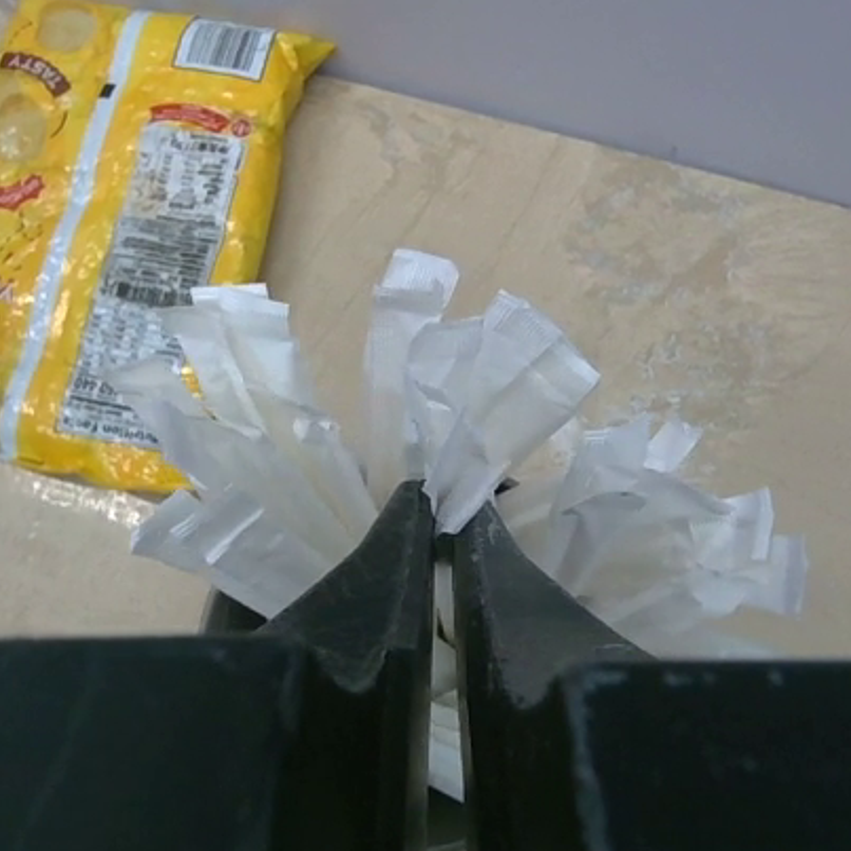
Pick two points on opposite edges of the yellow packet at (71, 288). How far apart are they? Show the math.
Actual span ≈ 22.2 cm
Edges: (11, 458), (168, 16)
Apparent span = √((168 - 11)² + (458 - 16)²) = 469 px
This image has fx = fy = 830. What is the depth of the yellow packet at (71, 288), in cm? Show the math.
Distance from the camera = focal length · actual span / apparent span = 830 · 22.2 / 469 = 39.3 cm
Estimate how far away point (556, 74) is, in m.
0.385
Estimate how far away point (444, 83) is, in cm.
41.2
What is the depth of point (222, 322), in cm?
16.5
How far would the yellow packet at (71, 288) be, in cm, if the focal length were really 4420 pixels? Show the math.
Distance from the camera = focal length · actual span / apparent span = 4420 · 22.2 / 469 = 209.2 cm
